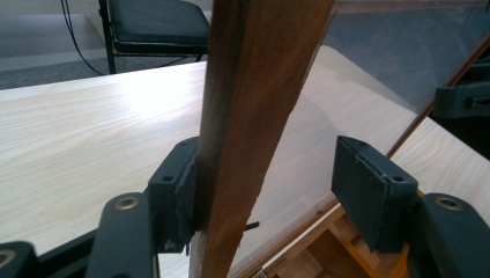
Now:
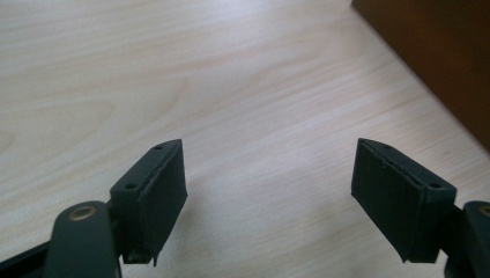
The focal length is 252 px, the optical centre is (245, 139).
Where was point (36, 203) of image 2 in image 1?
out of view
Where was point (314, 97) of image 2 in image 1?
out of view
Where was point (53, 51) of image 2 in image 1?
out of view
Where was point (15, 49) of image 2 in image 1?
out of view
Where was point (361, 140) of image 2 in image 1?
on the gripper
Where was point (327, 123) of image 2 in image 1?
out of view
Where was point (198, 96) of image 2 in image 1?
out of view
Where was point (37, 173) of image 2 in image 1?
out of view
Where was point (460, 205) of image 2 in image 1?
on the gripper
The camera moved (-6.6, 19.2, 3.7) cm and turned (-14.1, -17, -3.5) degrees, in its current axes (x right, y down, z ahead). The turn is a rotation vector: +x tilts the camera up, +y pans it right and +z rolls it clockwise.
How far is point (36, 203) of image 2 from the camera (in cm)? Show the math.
In image 1: out of view, so can't triangulate
Estimated depth ~ 11.2 cm
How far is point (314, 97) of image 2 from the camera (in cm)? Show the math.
In image 1: out of view, so can't triangulate
Estimated depth ~ 14.4 cm
